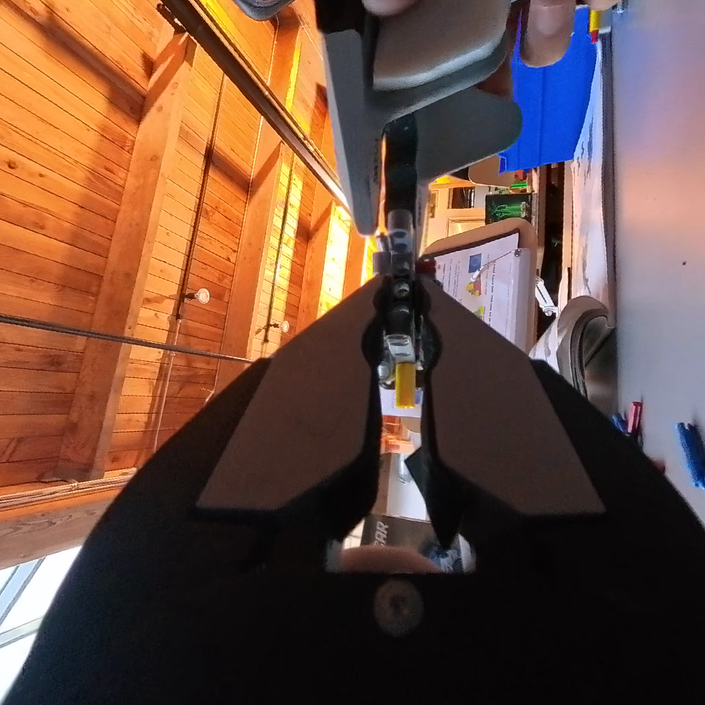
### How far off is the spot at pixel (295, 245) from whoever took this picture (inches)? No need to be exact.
Around 197 in.

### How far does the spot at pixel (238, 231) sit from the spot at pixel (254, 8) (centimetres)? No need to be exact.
Around 424 cm.

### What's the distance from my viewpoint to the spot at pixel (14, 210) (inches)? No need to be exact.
Around 98 in.

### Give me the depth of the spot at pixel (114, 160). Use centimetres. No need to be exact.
Around 298 cm.

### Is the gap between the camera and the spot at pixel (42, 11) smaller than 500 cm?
Yes.

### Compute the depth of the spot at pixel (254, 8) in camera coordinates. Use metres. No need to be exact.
Around 0.20 m.

